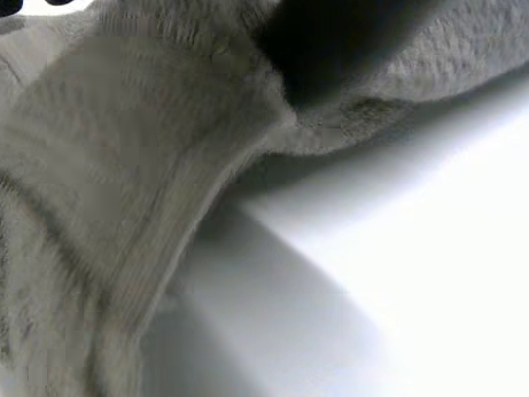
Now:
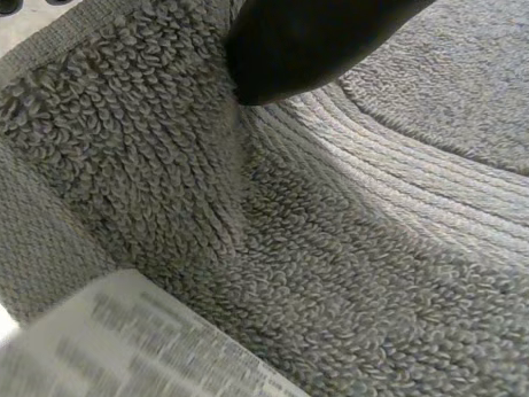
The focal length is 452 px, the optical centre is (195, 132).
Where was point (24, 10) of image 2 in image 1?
out of view
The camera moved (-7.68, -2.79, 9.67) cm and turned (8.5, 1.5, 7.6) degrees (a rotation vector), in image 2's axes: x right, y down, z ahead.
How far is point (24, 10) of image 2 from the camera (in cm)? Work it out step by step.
In image 1: out of view, so can't triangulate
Estimated depth: about 53.6 cm
